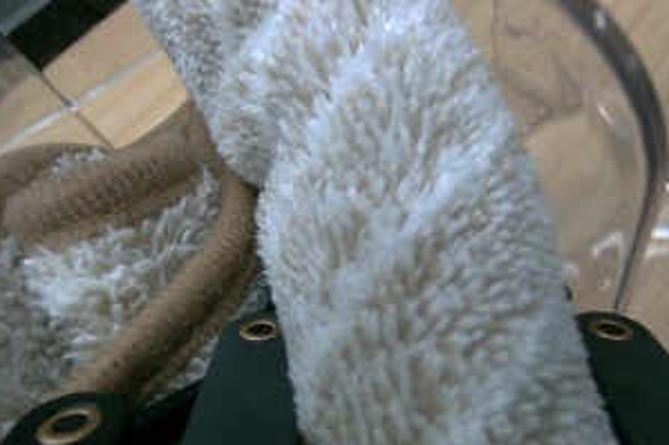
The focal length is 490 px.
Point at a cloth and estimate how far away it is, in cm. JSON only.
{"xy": [462, 443], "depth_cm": 5.7}
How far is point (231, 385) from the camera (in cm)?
7.3
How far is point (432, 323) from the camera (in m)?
0.06
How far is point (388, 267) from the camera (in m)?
0.07
